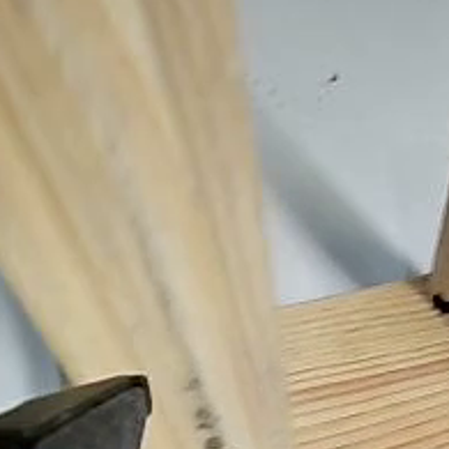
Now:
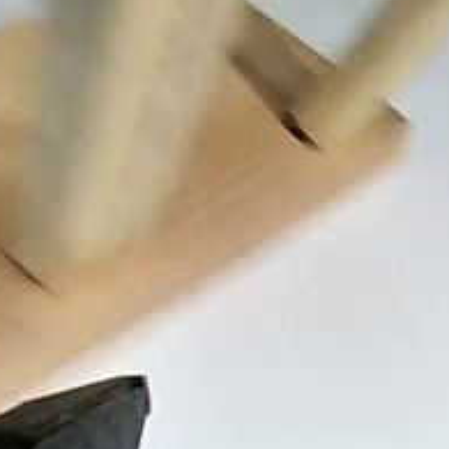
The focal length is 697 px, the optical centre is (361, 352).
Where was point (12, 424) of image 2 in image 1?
on the gripper
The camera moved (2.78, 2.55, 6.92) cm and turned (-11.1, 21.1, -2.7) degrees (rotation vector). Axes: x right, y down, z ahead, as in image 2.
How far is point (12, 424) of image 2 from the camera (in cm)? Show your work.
Same point in image 1: it moves with the camera, so can't triangulate
Estimated depth ≈ 7.5 cm
